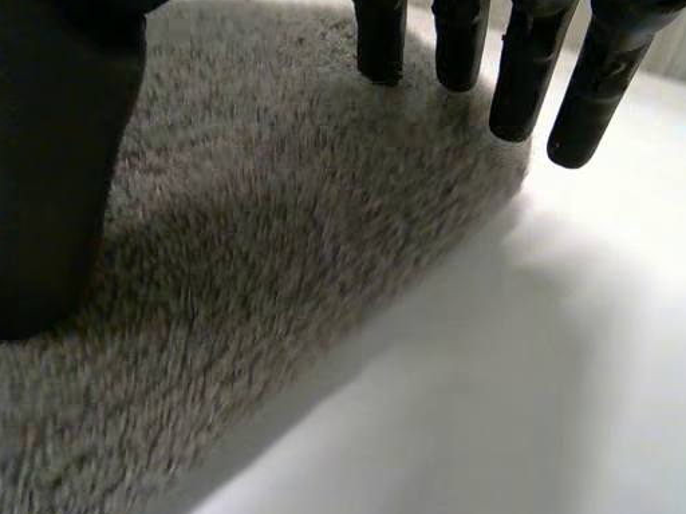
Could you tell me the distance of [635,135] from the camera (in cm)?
37.8

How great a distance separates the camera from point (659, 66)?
1.798ft

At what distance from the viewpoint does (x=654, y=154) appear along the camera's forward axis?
352mm

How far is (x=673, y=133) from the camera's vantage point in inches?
15.56

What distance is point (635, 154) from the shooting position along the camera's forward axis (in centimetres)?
34.8
